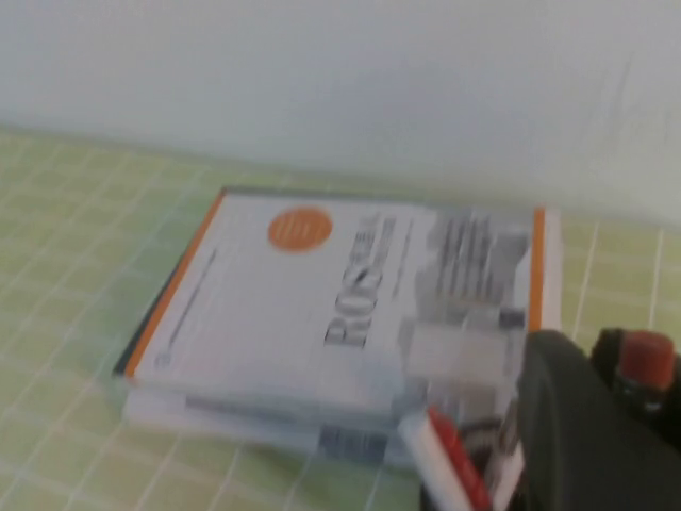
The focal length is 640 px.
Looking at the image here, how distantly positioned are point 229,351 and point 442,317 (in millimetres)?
142

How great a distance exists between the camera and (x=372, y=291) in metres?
0.439

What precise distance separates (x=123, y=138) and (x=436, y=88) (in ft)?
1.230

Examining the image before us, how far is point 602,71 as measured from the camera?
0.447 metres

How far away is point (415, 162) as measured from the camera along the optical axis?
57.3 centimetres

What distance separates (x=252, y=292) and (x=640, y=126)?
0.995 ft

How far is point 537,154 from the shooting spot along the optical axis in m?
0.518

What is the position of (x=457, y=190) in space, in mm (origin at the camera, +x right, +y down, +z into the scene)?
(112, -65, 578)

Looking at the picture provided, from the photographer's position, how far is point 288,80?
0.558 meters

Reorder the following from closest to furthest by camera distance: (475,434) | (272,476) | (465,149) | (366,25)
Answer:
(475,434) < (272,476) < (366,25) < (465,149)

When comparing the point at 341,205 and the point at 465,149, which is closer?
the point at 341,205

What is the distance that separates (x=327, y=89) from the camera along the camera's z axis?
0.549 metres

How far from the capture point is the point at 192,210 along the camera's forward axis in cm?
63.2

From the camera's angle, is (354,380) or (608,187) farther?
(608,187)

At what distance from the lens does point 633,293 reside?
481 millimetres

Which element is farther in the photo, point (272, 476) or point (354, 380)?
point (272, 476)

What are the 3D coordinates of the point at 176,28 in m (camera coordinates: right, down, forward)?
(-0.136, -0.204, 0.564)

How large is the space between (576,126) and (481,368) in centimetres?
21.6

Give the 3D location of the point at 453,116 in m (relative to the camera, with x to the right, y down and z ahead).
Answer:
(0.098, -0.118, 0.521)

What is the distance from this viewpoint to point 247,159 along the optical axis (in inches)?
25.89

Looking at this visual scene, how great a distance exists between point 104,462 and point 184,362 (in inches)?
3.89

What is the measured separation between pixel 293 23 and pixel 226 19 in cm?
6.2

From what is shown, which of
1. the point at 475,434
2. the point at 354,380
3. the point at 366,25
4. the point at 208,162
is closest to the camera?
the point at 475,434
